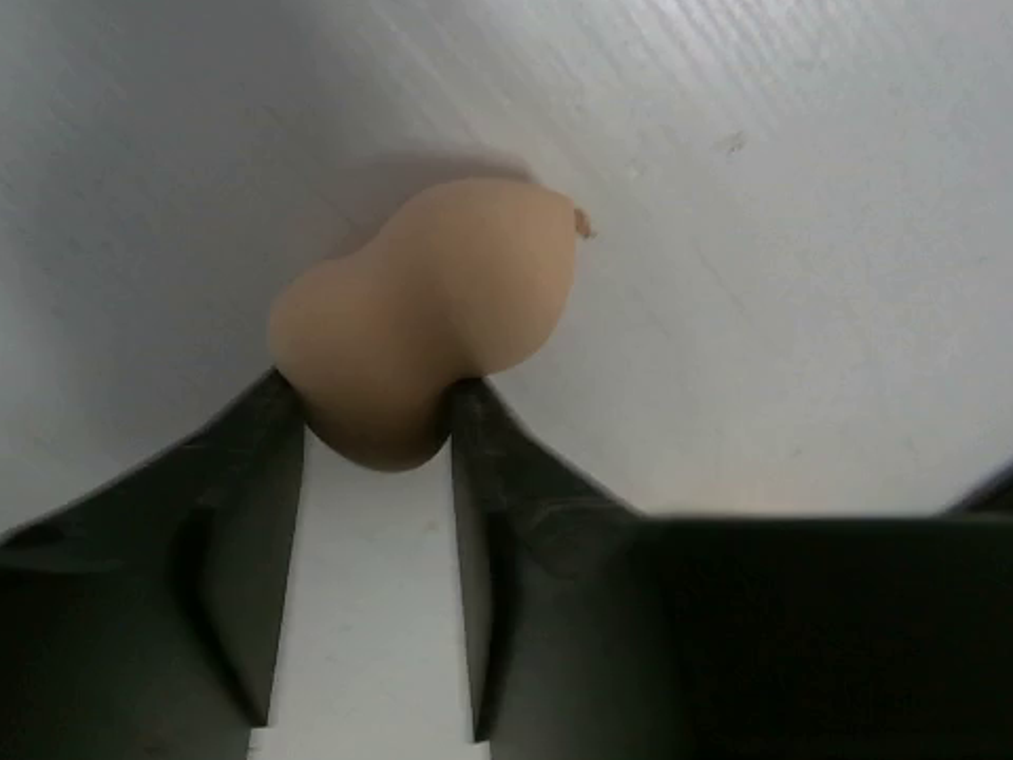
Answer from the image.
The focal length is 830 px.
Estimate depth: the peach sponge @ (433, 309).
=> approximately 12.7 centimetres
How broad is the peach sponge @ (433, 309)?
=> approximately 2.9 centimetres
Tell me the actual length of the peach sponge @ (433, 309).
=> approximately 5.3 centimetres
